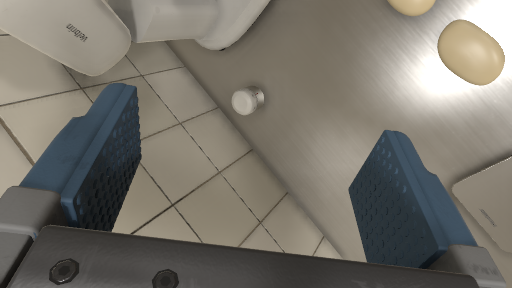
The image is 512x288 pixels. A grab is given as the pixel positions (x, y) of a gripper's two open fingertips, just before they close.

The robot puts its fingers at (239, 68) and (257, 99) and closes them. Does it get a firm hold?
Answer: No

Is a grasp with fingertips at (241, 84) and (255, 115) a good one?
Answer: Yes

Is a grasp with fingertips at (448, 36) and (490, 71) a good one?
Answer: No

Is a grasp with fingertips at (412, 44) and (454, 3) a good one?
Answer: No

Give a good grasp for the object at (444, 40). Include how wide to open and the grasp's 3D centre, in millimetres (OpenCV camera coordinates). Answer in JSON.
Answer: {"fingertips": [[446, 73], [495, 30]], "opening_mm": 90, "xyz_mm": [361, -154, 533]}

